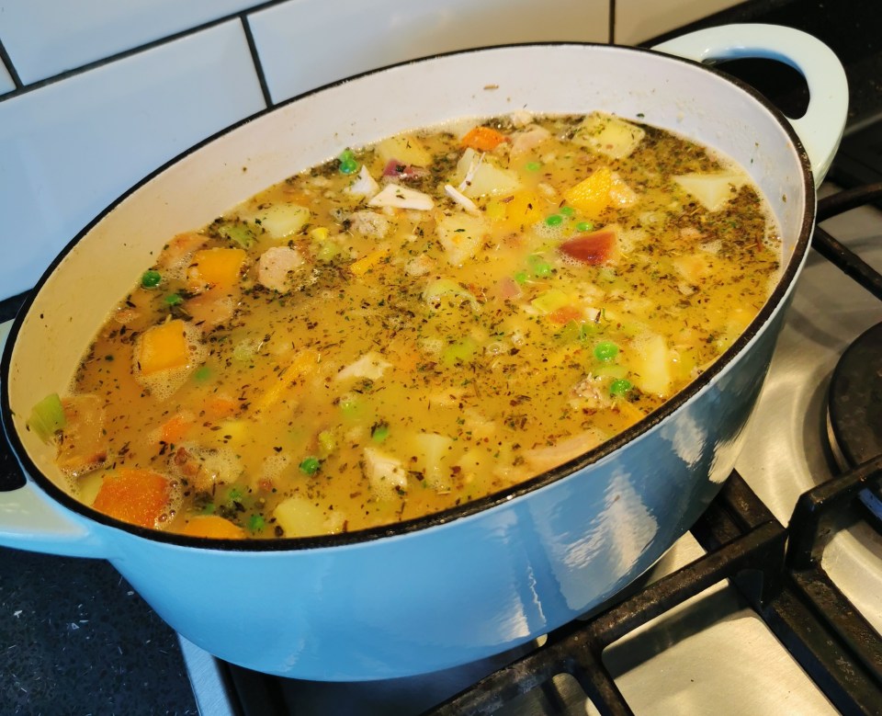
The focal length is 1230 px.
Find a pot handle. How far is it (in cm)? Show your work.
Position in the image: (794, 55)
Endpoints: (709, 28), (843, 121)
Size in the image = √((843 - 709)² + (121 - 28)²) = 163 px
True size ≈ 6.0 cm
Depth = focal length × true size / size in the image = 1230 × 6.0 / 163 = 45.3 cm
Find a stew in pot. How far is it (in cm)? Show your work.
Position in the image: (414, 328)
Endpoints: (56, 444), (767, 207)
Size in the image = √((767 - 56)² + (444 - 207)²) = 749 px
True size ≈ 28.4 cm
Depth = focal length × true size / size in the image = 1230 × 28.4 / 749 = 46.6 cm
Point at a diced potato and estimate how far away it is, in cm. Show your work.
Position in the image: (608, 135)
Endpoints: (576, 130), (641, 141)
Size in the image = √((641 - 576)² + (141 - 130)²) = 66 px
True size ≈ 2.9 cm
Depth = focal length × true size / size in the image = 1230 × 2.9 / 66 = 54.0 cm
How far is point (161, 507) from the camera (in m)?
0.417
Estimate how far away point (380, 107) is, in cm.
52.3
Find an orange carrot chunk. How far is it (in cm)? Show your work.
Position in the image: (134, 496)
Endpoints: (96, 496), (170, 495)
Size in the image = √((170 - 96)² + (496 - 495)²) = 74 px
True size ≈ 2.5 cm
Depth = focal length × true size / size in the image = 1230 × 2.5 / 74 = 41.6 cm
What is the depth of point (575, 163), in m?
0.530
